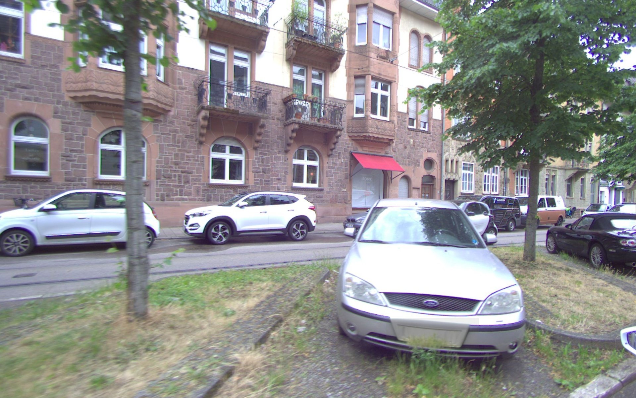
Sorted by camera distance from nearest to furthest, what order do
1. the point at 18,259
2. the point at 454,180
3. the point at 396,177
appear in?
the point at 18,259 < the point at 396,177 < the point at 454,180

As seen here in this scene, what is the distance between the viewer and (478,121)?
6540 mm

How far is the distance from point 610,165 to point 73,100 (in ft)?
65.1

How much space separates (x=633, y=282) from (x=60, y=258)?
10.5 m

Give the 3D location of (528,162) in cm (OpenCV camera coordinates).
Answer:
(415, -75, 649)

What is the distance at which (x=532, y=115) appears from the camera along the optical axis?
21.4 ft

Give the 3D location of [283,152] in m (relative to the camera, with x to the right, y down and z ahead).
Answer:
(-1.79, -2.27, 15.67)

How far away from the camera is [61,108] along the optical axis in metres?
11.3

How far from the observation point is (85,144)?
38.3ft

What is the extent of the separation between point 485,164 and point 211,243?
7.58 m

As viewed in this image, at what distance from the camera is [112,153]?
17.1 m

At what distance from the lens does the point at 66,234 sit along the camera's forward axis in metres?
7.87

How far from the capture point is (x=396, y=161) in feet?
62.5

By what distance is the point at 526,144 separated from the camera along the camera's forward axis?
5820 millimetres

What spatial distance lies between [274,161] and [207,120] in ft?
11.1

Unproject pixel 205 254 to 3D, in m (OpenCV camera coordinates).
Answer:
(-2.73, 1.21, 7.74)

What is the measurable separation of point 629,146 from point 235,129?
1597cm

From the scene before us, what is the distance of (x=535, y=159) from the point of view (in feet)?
21.0

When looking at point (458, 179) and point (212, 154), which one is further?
point (458, 179)

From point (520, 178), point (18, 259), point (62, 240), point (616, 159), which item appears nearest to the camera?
point (18, 259)

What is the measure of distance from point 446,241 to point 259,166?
12.3m

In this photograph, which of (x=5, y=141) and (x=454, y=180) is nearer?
(x=5, y=141)

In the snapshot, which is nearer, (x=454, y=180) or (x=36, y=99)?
(x=36, y=99)
